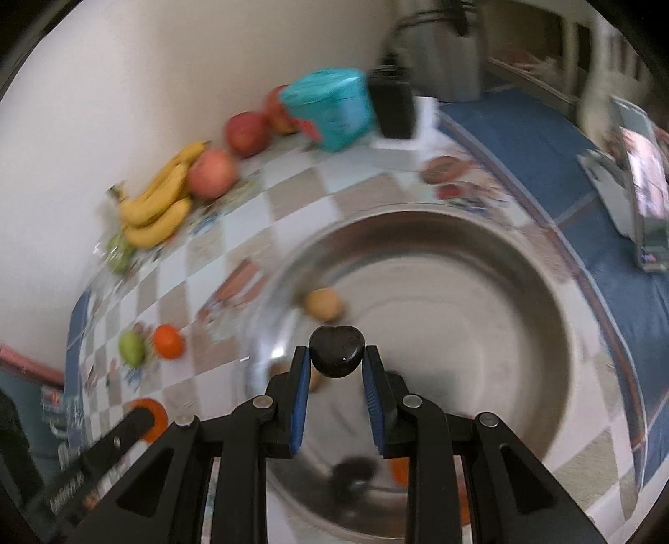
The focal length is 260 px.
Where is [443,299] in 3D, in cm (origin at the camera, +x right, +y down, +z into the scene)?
(7.9, 0.8, 17.4)

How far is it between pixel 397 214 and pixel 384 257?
0.04m

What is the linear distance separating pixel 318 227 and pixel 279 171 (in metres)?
0.12

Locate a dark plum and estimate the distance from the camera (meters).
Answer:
[336, 351], 0.117 meters

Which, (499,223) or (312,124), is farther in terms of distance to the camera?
(312,124)

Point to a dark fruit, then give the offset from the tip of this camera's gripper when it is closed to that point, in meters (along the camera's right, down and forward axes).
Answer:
(349, 471), offset (0.009, 0.080, 0.004)

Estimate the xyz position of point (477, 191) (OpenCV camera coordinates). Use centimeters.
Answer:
(13.1, -8.8, 19.5)

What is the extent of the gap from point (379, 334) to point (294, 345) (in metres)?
0.07

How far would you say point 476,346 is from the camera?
0.504 ft

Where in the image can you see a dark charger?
(391, 106)

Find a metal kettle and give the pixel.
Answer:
(439, 62)

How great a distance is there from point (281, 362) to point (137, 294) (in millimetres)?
308

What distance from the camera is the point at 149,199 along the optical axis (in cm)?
30.3

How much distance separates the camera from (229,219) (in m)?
0.29

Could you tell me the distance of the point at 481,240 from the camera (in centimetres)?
15.5

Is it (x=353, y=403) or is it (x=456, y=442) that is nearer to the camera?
(x=456, y=442)

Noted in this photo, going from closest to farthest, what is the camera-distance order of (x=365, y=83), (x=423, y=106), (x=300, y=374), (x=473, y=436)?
1. (x=473, y=436)
2. (x=300, y=374)
3. (x=365, y=83)
4. (x=423, y=106)

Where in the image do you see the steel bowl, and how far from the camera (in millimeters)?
(512, 293), 146 millimeters

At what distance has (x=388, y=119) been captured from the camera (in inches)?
7.51

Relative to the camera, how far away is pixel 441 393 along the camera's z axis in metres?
0.15

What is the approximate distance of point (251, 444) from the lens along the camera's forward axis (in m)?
0.06

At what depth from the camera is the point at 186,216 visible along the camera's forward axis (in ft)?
1.14
